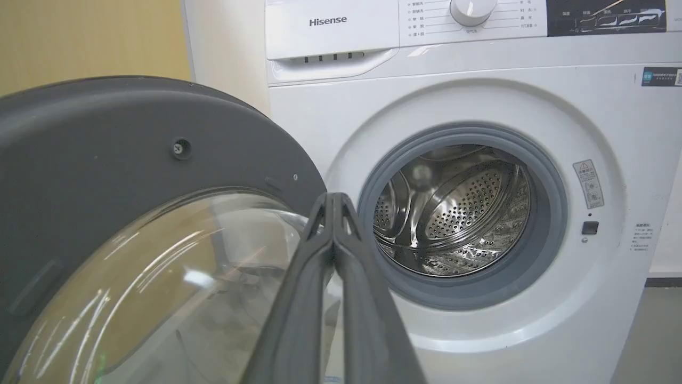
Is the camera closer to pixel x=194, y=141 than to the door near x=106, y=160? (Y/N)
N
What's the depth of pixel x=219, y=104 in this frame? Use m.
0.223m
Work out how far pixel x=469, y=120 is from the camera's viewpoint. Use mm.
386mm
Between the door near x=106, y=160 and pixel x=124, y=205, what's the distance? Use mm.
32mm
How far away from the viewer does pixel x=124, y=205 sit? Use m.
0.173m
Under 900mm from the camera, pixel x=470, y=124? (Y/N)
Y
